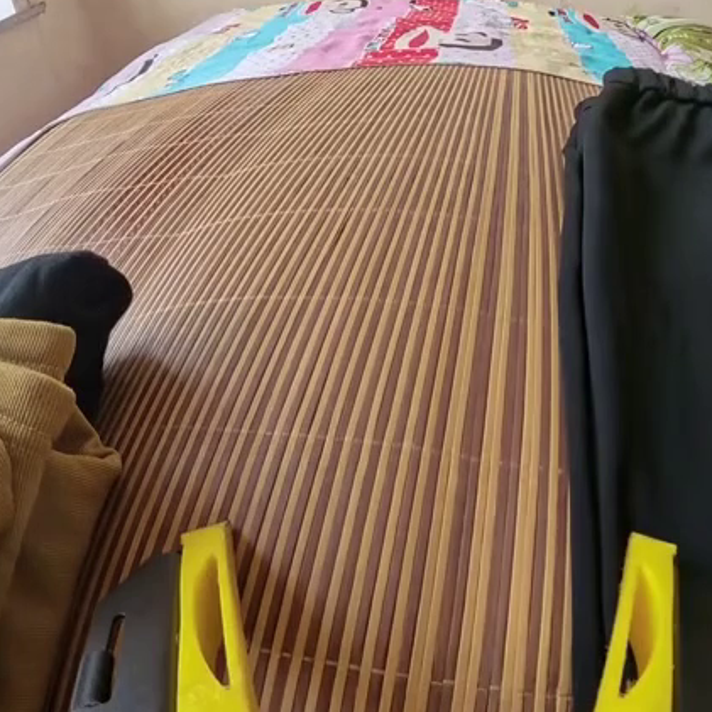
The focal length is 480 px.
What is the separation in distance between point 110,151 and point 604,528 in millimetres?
707

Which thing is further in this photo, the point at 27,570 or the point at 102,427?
the point at 102,427

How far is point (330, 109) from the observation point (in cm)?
56.4

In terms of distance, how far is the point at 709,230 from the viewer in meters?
0.307

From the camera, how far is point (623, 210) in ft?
1.047

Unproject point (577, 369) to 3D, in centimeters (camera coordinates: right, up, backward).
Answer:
(11.2, -0.2, -23.2)

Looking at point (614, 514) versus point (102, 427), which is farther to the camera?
point (102, 427)

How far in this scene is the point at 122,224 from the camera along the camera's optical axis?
1.395 feet

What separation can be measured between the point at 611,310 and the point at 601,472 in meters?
0.106

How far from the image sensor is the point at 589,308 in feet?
0.839

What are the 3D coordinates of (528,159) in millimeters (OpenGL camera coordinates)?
(147, 189, -421)

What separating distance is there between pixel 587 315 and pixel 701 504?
12.2cm

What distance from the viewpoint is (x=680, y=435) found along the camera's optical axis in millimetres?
199

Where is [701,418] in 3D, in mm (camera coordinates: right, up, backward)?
(174, -20, -204)

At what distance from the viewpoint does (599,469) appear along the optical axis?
0.621 ft

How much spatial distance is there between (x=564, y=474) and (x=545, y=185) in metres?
0.283

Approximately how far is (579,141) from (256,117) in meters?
0.373

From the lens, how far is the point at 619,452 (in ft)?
0.626

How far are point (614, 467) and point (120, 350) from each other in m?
0.286

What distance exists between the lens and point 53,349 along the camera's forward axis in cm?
18.5
